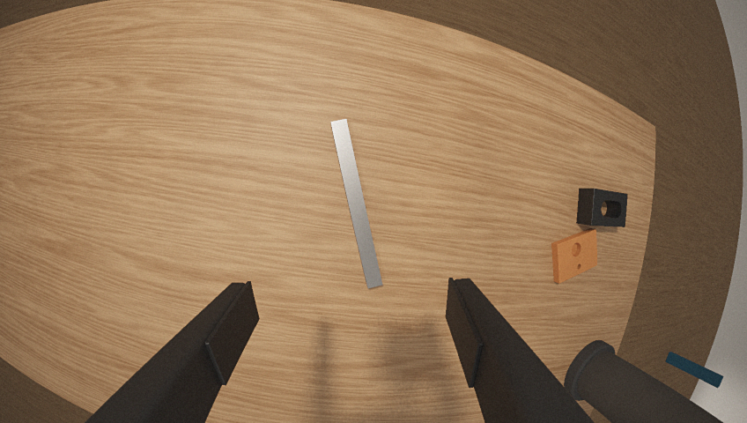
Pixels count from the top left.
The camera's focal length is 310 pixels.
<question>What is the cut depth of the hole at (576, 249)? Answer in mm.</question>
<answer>7 mm.</answer>
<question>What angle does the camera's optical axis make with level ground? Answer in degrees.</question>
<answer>80°.</answer>
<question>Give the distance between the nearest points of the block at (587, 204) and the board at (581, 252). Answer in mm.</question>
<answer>5 mm.</answer>
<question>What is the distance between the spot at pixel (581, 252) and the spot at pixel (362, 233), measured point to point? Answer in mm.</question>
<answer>249 mm.</answer>
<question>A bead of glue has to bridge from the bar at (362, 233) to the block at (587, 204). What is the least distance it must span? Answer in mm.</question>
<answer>231 mm.</answer>
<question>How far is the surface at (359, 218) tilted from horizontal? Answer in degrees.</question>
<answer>0°.</answer>
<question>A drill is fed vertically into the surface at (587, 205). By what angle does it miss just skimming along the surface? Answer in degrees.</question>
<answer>1°.</answer>
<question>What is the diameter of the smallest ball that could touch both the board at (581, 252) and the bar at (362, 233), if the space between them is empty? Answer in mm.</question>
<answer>190 mm.</answer>
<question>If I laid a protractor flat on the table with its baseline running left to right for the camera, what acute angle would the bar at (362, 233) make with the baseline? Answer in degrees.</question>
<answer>78°.</answer>
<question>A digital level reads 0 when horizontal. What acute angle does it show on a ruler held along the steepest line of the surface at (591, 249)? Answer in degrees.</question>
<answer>0°.</answer>
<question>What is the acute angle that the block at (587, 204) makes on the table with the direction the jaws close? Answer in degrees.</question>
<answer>6°.</answer>
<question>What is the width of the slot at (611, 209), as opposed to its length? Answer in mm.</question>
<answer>19 mm.</answer>
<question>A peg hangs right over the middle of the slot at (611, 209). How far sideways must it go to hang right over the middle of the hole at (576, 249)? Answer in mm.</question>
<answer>64 mm.</answer>
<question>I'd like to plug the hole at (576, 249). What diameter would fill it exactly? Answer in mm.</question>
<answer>16 mm.</answer>
